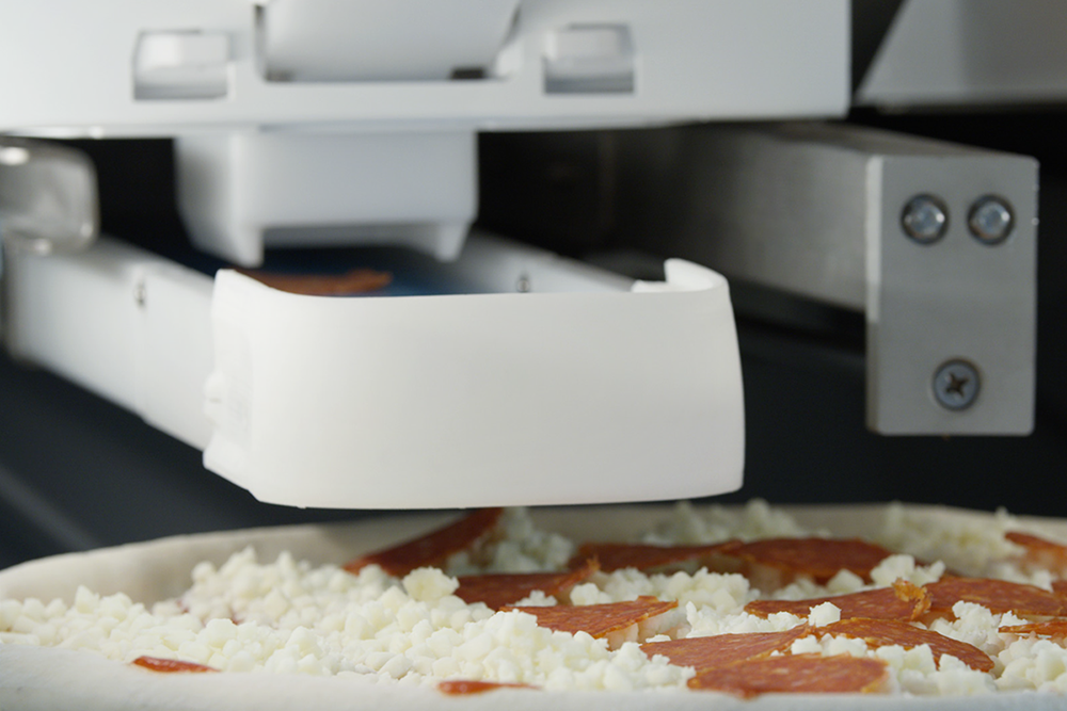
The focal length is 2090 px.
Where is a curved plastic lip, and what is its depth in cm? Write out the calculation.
Position in the image: (477, 397)
Edges: (208, 397), (737, 392)
Apparent size = sqrt((737 - 208)^2 + (397 - 392)^2) = 529 px
Actual size ≈ 11.2 cm
Distance = focal length * actual size / apparent size = 2090 * 11.2 / 529 = 44.2 cm
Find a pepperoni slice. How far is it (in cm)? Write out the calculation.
Position in the image: (796, 676)
Edges: (689, 680), (888, 672)
Apparent size = sqrt((888 - 689)^2 + (680 - 672)^2) = 199 px
Actual size ≈ 3.7 cm
Distance = focal length * actual size / apparent size = 2090 * 3.7 / 199 = 38.9 cm
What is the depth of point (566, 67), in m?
0.515
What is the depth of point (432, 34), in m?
0.503
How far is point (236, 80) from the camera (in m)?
0.497
